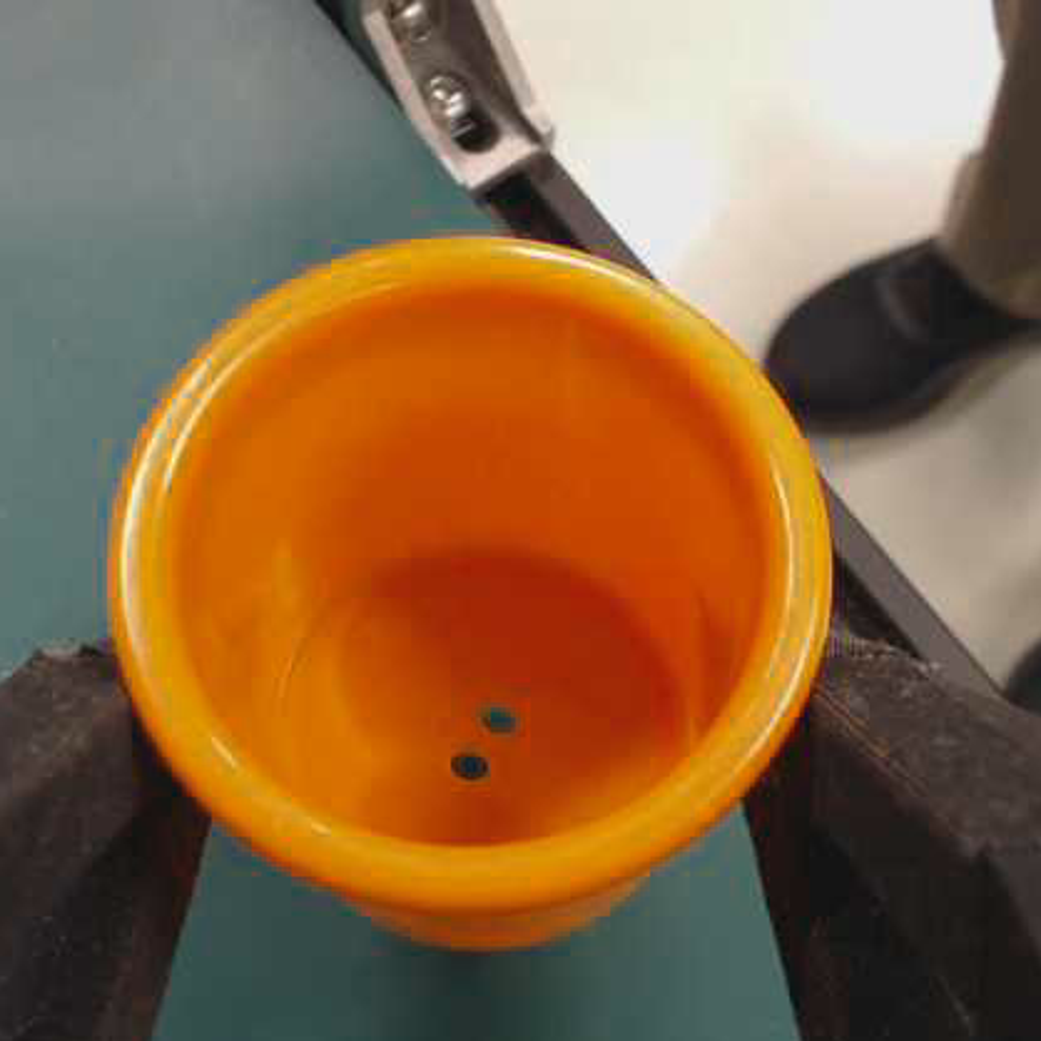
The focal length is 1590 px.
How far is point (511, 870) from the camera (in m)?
0.109
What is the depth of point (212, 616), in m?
0.135
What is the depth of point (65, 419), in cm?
19.9
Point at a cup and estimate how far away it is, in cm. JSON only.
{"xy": [471, 581], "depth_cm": 16.3}
